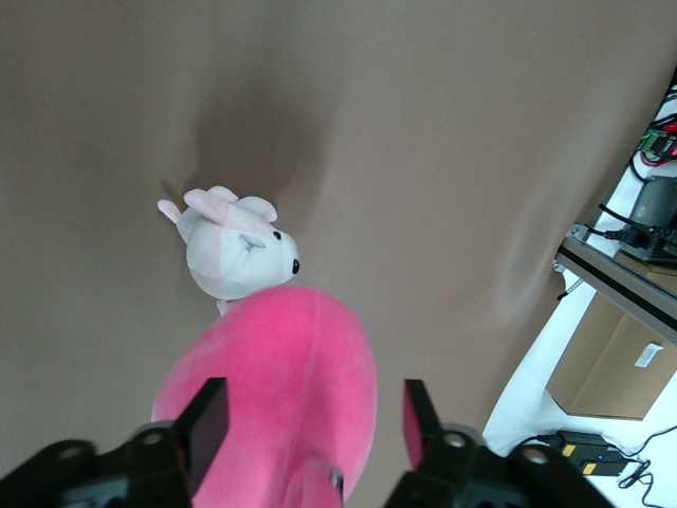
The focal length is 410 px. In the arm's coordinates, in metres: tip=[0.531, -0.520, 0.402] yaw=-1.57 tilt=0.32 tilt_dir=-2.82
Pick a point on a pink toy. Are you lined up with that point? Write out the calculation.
Pink toy: at (292, 351)
Where the gripper would land: (315, 411)
Error right in the image: about -0.008 m
Error up in the image: about 0.015 m
Image right, in the arm's axes = (cos(yaw), sin(yaw)) = (cos(-1.57), sin(-1.57)) = (0.001, -1.000)
Image up, in the arm's axes = (-sin(yaw), cos(yaw)) = (1.000, 0.001)
Move = error right * image right + error up * image up = -0.008 * (0.001, -1.000) + 0.015 * (1.000, 0.001) = (0.015, 0.008) m
Goal = tip + move = (0.531, -0.520) + (0.015, 0.008) = (0.546, -0.512) m
Length of the move = sqrt(0.015^2 + 0.008^2) = 0.017 m
Lined up (within 0.02 m)? 0.017 < 0.02, so yes
